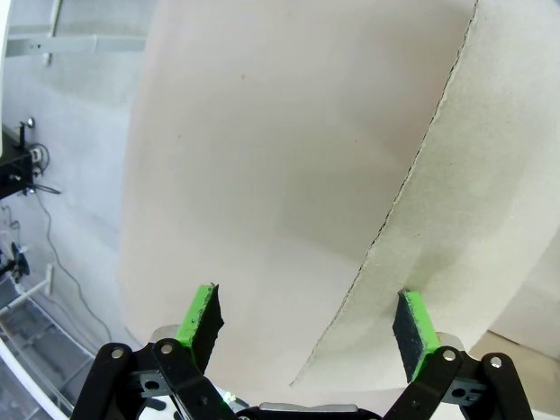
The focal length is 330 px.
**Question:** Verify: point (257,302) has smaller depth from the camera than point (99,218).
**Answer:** Yes.

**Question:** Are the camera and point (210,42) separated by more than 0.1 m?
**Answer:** Yes.

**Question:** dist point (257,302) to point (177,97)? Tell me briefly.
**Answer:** Around 0.247 m.

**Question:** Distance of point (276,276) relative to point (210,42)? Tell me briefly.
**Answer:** approx 0.252 m

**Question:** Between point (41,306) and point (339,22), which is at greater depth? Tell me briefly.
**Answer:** Point (41,306) is the farther one.

